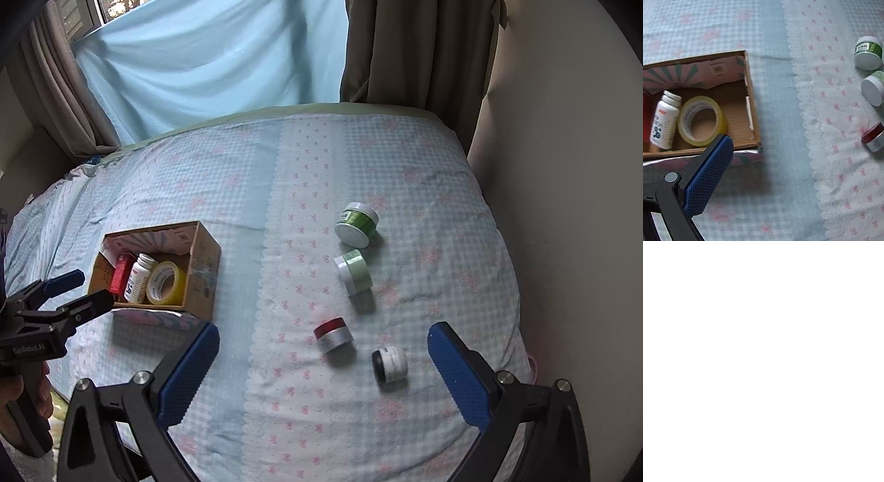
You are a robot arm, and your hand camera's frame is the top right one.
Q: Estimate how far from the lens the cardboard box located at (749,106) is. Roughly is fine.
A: In camera coordinates, the cardboard box located at (749,106) has a depth of 31 centimetres.
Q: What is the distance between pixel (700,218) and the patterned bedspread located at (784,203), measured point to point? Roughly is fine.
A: The distance from pixel (700,218) to the patterned bedspread located at (784,203) is 17 centimetres.
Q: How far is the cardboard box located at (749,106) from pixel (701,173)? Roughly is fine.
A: The distance from the cardboard box located at (749,106) to pixel (701,173) is 23 centimetres.
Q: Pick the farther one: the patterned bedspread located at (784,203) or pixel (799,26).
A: Comparing pixel (799,26) and the patterned bedspread located at (784,203), the more distant object is pixel (799,26).
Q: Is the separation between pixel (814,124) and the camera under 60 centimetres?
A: yes
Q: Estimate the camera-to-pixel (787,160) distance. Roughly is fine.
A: Measured from the camera, pixel (787,160) is 37 centimetres away.
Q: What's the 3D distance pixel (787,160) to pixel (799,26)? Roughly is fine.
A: In the real scene, pixel (787,160) and pixel (799,26) are separated by 33 centimetres, point to point.
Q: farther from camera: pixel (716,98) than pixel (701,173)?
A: yes
